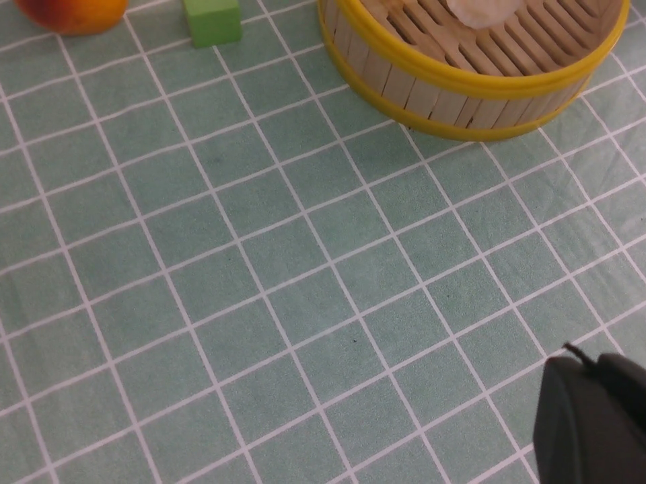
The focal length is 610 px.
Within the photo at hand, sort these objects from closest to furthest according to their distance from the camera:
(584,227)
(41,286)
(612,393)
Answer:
(612,393), (41,286), (584,227)

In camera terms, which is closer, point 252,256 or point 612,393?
point 612,393

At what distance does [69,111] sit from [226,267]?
0.519ft

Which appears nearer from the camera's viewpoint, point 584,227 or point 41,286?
point 41,286

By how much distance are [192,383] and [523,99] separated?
0.932 feet

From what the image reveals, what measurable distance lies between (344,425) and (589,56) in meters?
0.297

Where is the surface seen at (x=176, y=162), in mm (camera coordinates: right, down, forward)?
(-100, -55, 425)

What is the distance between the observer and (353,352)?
0.384 meters

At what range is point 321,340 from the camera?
1.262 ft

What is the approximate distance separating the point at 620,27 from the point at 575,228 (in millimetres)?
145

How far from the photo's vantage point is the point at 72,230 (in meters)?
0.398

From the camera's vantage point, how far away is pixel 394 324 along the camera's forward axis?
1.292 feet

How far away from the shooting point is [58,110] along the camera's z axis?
43.2 centimetres

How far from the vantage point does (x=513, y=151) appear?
45.6cm

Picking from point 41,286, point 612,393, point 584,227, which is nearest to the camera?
point 612,393

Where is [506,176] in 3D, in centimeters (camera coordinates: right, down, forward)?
(13.6, -4.9, 44.6)

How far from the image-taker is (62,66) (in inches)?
17.57

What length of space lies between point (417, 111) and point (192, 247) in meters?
0.184

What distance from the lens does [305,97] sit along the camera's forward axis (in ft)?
1.500

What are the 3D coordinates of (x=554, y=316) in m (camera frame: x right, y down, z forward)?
(0.157, 0.051, 0.406)

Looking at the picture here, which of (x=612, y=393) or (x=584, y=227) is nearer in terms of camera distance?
(x=612, y=393)

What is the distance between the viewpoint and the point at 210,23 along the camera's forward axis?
443 mm

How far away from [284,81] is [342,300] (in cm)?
17.7
